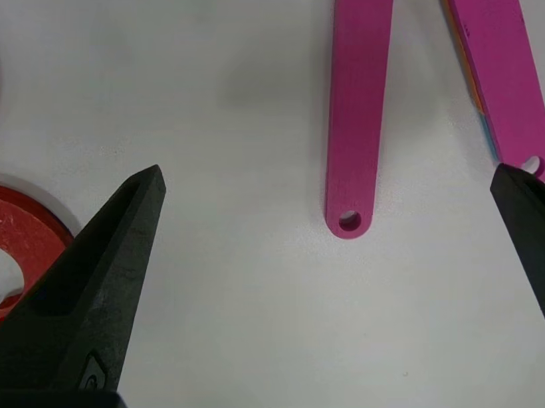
How far off is the surface at (x=46, y=259) from whoever took this picture? Reply in plain English.
Looks like 16.7 centimetres.

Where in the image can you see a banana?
I'd need a view that shows the banana, and this one doesn't.

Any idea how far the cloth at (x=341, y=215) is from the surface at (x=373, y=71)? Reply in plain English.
No cloth in view, so I can't say.

Find an upright pink strip. Give the pixel, then the depth in centimetres.
(x=498, y=60), 13.9 centimetres

